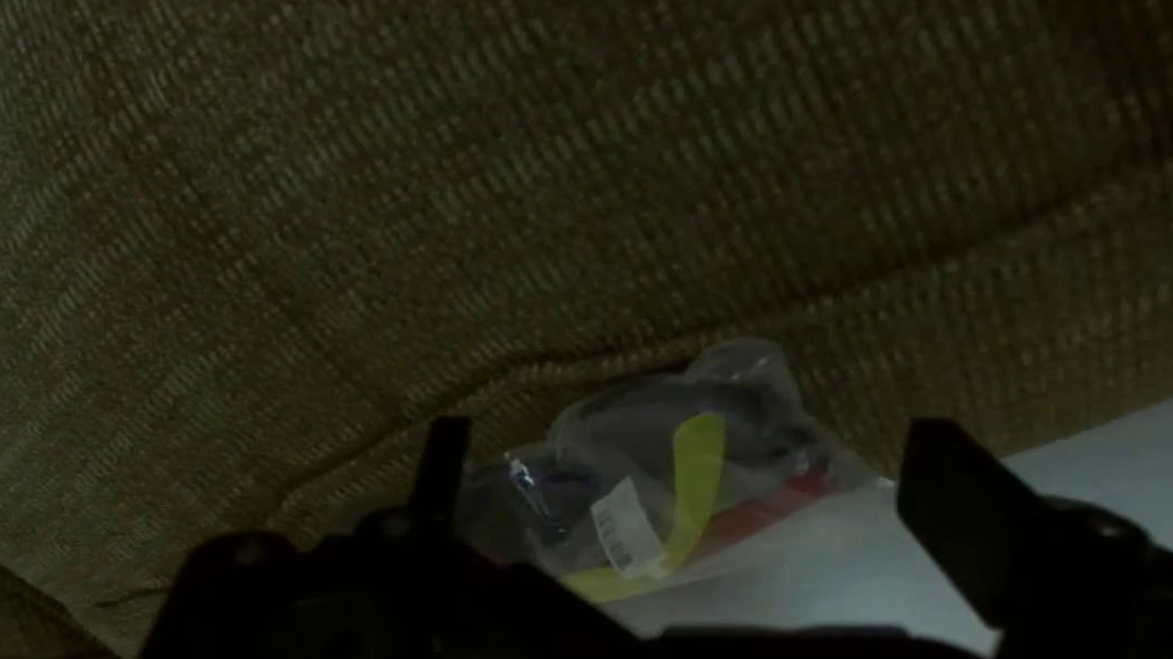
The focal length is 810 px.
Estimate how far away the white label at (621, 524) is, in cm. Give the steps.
True size ≈ 2.5 cm
Endpoints: (608, 494), (646, 578)
Size in the image = √((646 - 608)² + (578 - 494)²) = 92 px
Distance from the camera = focal length × true size / size in the image = 810 × 2.5 / 92 = 22.0 cm
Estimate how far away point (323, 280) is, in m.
0.198
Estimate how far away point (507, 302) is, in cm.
19.3
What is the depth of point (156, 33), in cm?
18.2
